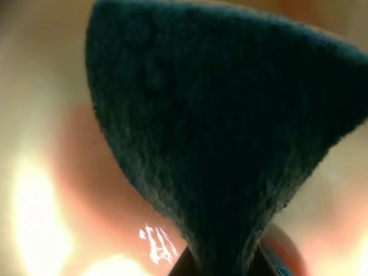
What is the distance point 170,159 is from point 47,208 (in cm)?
6.0

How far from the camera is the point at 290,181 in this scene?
0.233ft

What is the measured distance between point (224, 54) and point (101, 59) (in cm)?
3.0

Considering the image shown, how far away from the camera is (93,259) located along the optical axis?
0.12m

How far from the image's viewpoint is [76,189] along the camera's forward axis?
0.360 ft

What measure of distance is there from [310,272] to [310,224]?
1.9cm

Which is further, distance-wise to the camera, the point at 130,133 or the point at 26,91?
the point at 26,91

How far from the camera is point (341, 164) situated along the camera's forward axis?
101 millimetres

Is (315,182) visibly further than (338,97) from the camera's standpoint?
Yes

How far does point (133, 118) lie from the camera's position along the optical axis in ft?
0.25

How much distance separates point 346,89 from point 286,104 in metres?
0.01

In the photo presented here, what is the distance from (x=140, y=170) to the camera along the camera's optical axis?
0.259 feet

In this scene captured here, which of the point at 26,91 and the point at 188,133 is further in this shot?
the point at 26,91

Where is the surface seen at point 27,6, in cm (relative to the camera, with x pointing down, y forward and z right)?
(-3.5, 9.3, -4.2)

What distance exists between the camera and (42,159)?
0.11 metres

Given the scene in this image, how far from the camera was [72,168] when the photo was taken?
108mm

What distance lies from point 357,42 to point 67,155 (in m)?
0.09

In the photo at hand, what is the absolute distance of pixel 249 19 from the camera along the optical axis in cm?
6.3

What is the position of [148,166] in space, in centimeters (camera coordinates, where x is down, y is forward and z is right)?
(0.7, 7.7, -0.8)

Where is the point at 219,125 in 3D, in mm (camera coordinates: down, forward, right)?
(-3, 67, 7)
